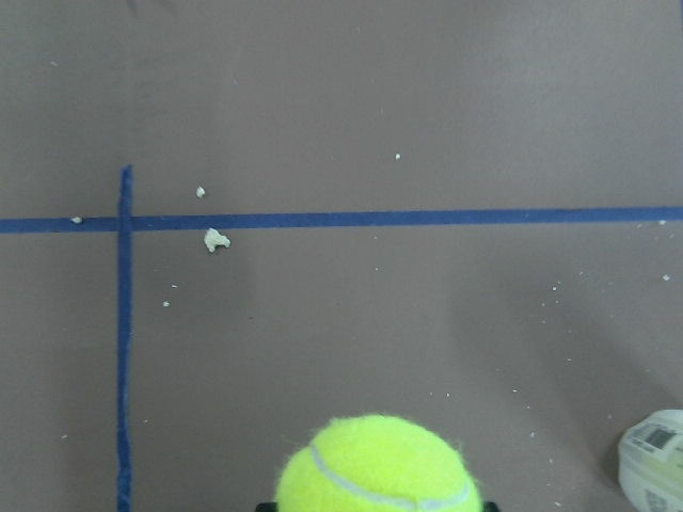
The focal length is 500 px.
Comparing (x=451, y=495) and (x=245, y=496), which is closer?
(x=451, y=495)

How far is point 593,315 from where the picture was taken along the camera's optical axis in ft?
1.098

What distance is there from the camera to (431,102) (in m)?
0.341

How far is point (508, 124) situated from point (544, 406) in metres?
0.193

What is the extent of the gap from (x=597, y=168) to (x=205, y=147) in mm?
269

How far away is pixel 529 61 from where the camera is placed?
0.344 metres

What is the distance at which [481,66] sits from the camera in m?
0.343

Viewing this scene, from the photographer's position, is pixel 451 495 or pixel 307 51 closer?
pixel 451 495

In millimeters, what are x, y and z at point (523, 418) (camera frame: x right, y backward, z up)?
(121, -330, -107)

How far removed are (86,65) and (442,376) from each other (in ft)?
1.054

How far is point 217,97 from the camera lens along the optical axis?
339 millimetres

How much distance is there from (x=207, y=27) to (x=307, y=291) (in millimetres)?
195

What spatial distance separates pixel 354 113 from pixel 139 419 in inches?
9.87

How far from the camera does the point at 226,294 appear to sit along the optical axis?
0.332m

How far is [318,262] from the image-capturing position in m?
0.334

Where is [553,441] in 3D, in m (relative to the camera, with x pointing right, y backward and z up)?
(0.141, -0.330, -0.122)

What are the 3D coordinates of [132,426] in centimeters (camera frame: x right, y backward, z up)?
(-13.7, -32.6, -11.1)

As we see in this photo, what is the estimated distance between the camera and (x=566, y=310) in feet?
1.098

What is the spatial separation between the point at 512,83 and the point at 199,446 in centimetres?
32.4

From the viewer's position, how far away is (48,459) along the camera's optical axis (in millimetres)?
322

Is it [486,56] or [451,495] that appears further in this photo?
[486,56]
